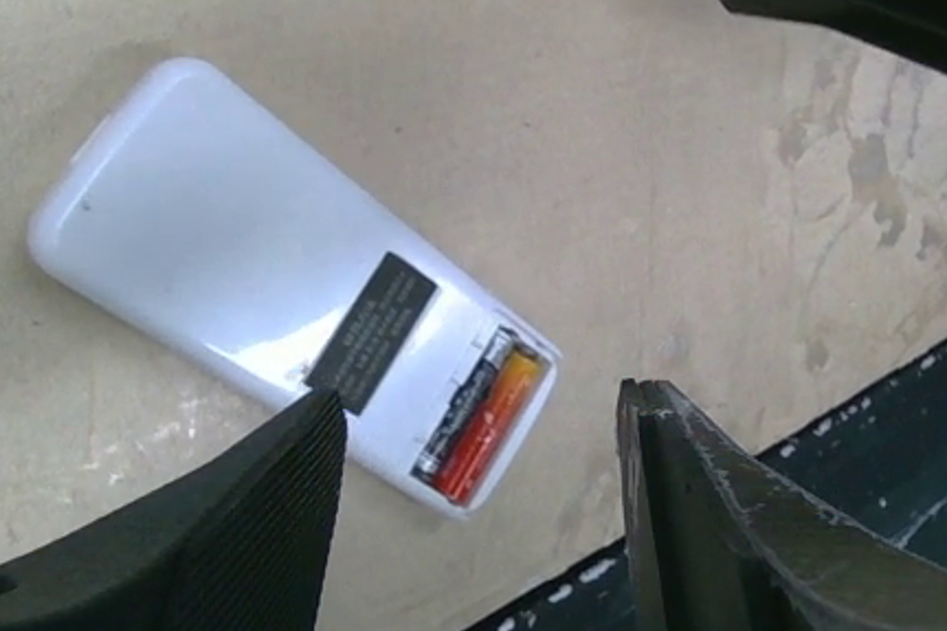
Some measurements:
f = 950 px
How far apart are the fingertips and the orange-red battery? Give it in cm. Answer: 10.8 cm.
